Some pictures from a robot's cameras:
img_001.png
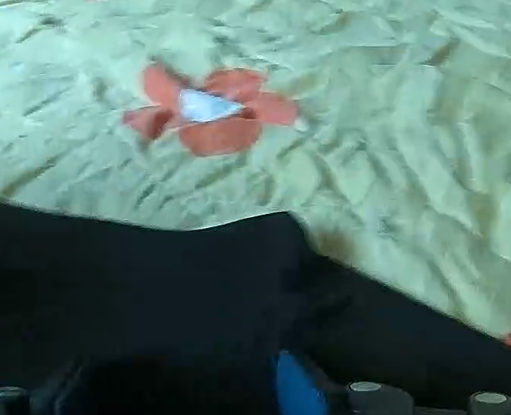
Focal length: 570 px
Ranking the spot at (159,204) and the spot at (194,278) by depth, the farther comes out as the spot at (159,204).
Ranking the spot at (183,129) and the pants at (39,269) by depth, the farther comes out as the spot at (183,129).
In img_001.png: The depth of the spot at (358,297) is 157 mm.
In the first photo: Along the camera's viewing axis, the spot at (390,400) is 90 mm out.
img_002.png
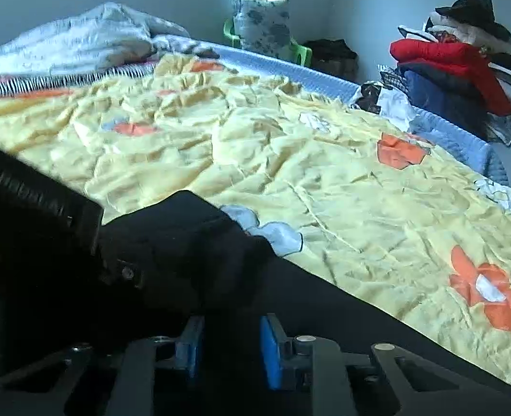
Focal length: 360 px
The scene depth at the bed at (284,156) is 410 mm.
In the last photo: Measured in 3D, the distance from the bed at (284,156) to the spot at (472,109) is 1510 mm.
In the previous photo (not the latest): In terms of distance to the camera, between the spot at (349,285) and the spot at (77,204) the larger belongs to the spot at (77,204).
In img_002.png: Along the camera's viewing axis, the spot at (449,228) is 335 mm out.
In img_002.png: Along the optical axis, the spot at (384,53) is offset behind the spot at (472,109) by 942 mm.
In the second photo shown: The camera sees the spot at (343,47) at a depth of 2552 mm.
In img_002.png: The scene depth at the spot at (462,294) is 245 mm.
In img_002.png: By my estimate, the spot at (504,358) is 191 mm from the camera.
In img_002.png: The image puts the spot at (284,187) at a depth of 348 mm.
